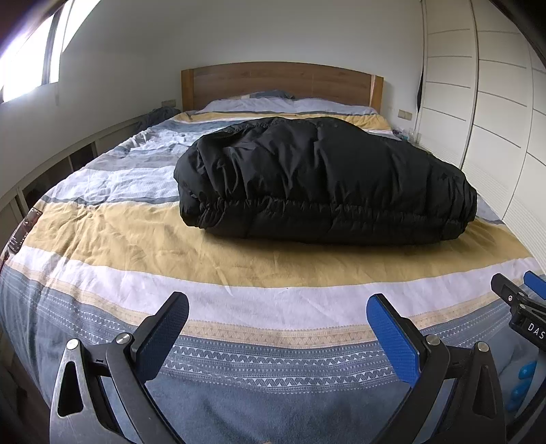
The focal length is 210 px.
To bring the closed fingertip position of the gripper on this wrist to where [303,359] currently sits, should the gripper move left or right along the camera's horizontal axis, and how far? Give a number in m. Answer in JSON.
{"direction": "right", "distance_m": 0.023}

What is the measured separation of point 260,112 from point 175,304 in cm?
159.5

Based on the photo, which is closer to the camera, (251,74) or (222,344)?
(222,344)

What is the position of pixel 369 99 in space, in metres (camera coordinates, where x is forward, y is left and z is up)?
(1.529, -0.856, 1.237)

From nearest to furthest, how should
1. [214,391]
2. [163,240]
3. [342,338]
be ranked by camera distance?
[214,391] < [342,338] < [163,240]

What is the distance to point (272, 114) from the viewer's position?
1.366m

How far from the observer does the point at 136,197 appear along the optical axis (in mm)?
388

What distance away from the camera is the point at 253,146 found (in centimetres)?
24.7

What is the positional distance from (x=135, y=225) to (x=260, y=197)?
0.246 metres

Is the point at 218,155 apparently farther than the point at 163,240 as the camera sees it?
No

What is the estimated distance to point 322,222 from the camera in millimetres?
247

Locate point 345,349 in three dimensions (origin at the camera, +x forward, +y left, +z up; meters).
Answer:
(0.169, -0.065, -0.109)

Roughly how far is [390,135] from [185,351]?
1.579 meters

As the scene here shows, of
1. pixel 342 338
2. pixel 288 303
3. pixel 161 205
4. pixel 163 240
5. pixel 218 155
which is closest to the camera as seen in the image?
pixel 342 338

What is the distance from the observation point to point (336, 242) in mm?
267

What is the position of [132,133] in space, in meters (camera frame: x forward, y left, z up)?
(1.456, 1.354, 0.932)

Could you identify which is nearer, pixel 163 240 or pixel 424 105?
pixel 163 240

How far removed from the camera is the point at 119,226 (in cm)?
30.8

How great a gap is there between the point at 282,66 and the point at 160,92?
1.230m

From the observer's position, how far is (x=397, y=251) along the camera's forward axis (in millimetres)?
281

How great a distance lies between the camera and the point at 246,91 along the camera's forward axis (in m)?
1.560

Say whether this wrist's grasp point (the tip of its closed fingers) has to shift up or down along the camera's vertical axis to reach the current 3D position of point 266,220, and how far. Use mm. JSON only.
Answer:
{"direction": "up", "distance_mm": 49}

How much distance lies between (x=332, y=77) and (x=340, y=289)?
1.938 metres

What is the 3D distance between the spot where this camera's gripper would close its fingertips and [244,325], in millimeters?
87

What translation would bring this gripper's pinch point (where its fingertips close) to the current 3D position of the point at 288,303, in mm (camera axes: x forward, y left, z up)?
(82, -12, -40)

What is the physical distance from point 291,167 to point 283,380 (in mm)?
220

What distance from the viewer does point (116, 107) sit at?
1160 millimetres
